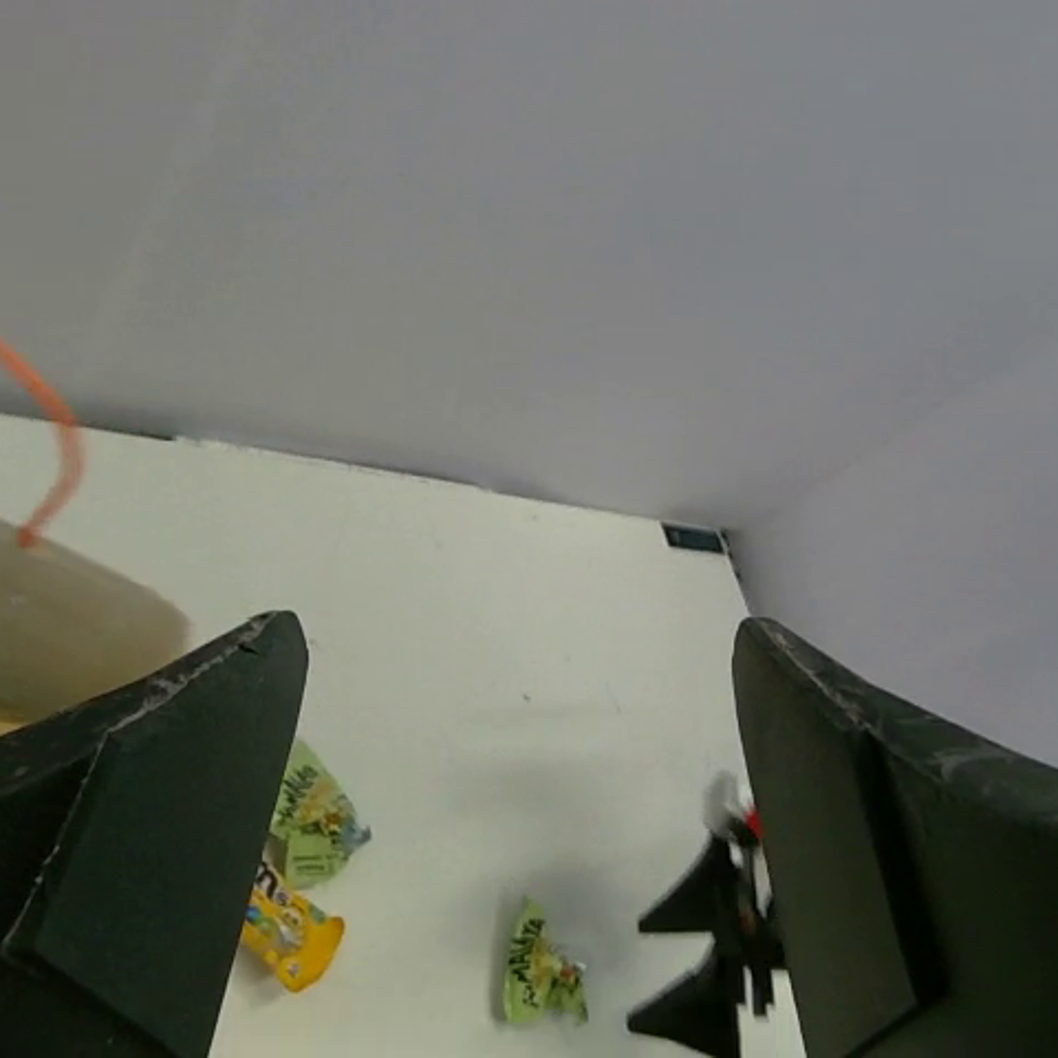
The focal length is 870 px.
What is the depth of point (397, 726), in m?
0.69
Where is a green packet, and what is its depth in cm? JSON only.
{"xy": [545, 981], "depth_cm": 63.7}
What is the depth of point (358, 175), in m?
0.51
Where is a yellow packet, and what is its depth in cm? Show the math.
Pixel: (289, 935)
Endpoints: (261, 956), (306, 899)
Size in the image = √((306 - 261)² + (956 - 899)²) = 73 px
Real size ≈ 4.4 cm
Distance = focal length · real size / size in the image = 870 · 4.4 / 73 = 52.4 cm
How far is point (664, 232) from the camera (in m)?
0.62
